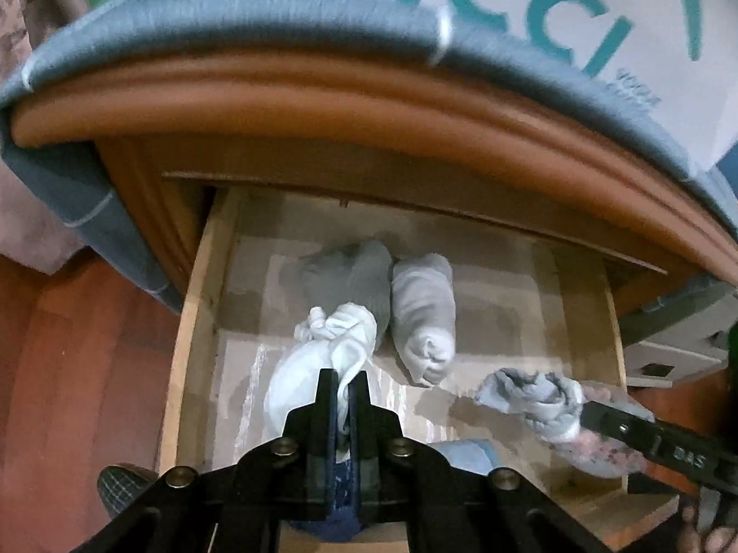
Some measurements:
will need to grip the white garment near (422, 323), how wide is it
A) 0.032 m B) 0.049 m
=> B
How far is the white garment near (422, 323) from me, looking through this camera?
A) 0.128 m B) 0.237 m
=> B
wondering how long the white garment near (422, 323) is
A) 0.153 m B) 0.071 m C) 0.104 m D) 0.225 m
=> C
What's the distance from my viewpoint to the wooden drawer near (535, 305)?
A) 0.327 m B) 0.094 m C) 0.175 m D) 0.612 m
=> A
